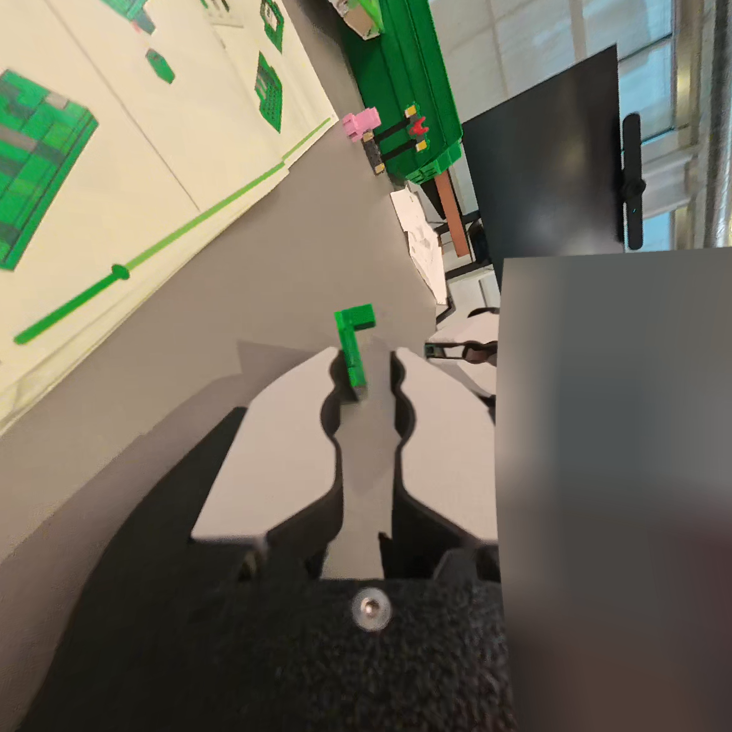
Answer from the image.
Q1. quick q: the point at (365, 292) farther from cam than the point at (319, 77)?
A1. Nope.

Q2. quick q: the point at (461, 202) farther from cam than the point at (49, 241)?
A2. Yep.

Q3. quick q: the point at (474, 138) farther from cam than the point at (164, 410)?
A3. Yep.

